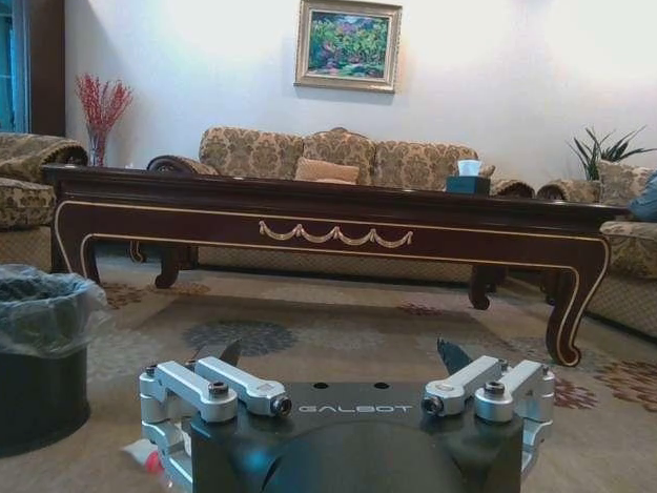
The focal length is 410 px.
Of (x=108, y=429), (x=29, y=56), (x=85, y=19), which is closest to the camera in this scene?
(x=108, y=429)

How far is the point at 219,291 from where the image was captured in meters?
1.951

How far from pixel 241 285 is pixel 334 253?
3.358ft

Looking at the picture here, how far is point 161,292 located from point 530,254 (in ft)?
4.919

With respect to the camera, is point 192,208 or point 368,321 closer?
point 192,208

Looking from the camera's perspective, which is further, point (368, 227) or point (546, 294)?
point (546, 294)

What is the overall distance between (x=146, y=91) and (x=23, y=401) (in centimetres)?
308.0

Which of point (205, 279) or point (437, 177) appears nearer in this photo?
point (205, 279)

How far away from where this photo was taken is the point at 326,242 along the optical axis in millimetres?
1231

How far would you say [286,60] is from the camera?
3.226 m

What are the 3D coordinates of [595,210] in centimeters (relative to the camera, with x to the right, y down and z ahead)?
(75.8, -10.1, 117.5)

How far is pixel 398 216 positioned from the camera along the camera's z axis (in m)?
1.222

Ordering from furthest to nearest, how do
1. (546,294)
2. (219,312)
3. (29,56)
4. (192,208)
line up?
(29,56), (546,294), (219,312), (192,208)

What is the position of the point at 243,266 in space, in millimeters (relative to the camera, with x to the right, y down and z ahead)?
(-508, 119, 2445)

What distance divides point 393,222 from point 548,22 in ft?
10.002

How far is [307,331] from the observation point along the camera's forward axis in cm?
144.5

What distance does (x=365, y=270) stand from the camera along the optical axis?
96.26 inches

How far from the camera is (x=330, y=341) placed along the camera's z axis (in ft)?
4.503

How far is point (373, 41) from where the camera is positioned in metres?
3.222

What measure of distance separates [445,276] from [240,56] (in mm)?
2299

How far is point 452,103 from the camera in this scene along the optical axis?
10.794 ft

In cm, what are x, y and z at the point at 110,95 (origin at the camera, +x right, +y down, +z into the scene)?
(-169.0, -117.7, 315.4)

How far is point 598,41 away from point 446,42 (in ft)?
3.960
